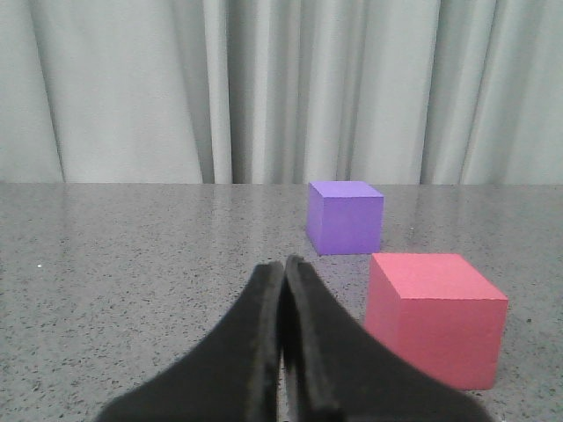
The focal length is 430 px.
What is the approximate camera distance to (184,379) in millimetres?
63

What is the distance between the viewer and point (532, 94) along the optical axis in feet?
2.33

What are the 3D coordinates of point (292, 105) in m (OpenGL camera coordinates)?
(0.016, 0.133, -0.673)

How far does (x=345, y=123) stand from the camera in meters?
0.69

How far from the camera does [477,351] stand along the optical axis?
242 mm

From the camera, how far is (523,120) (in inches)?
28.52

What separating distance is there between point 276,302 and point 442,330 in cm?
17.5

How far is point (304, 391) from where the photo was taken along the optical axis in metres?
0.07

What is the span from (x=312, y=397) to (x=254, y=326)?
0.02m

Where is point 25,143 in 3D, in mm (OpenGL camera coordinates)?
(-362, 67, -615)

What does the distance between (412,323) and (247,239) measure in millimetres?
244

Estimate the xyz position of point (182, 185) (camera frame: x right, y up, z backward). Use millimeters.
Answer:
(-149, 8, -644)

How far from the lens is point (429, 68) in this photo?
651 mm

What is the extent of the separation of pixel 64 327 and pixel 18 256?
5.65 inches

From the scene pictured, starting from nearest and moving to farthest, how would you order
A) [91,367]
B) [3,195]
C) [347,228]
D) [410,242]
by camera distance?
[91,367], [347,228], [410,242], [3,195]

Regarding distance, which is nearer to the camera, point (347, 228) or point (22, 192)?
point (347, 228)

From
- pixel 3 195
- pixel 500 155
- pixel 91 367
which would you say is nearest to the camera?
pixel 91 367

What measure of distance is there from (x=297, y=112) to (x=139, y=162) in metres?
0.25

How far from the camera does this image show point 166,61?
23.90 inches

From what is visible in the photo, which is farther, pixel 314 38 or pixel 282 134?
pixel 282 134

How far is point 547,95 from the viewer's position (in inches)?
28.16

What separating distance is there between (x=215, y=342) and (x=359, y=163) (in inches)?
25.76

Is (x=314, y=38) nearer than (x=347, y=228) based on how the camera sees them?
No
